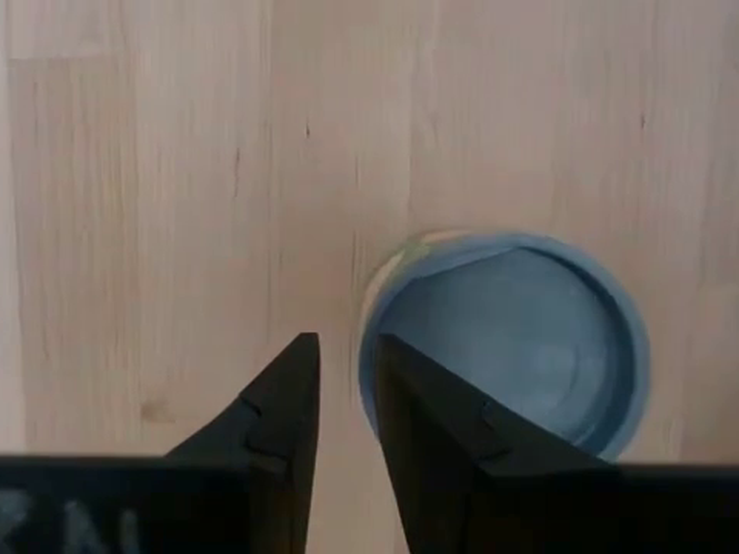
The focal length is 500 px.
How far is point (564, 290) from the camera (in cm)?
11.4
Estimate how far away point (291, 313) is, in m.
0.177
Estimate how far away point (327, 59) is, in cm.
16.6
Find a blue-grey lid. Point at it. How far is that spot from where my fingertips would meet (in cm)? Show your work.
Where the fingertips would meet: at (346, 361), depth: about 10.9 cm
Blue-grey lid: at (505, 302), depth: about 11.6 cm
Forward = object depth - fingertip depth = 11.6 - 10.9 = 0.7 cm
Right of the fingertips: about 3.8 cm
Down from the fingertips: about -1.2 cm
Total distance = sqrt(forward^2 + right^2 + down^2) = sqrt(0.7^2 + 3.8^2 + (-1.2)^2) = 4.0 cm
